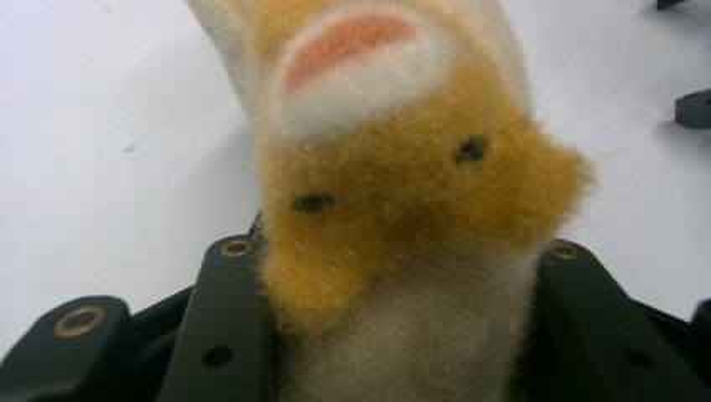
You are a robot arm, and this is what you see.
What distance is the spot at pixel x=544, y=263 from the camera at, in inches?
3.0
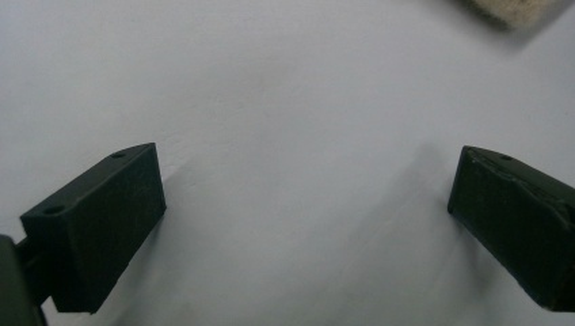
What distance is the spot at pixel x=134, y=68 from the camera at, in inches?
4.7
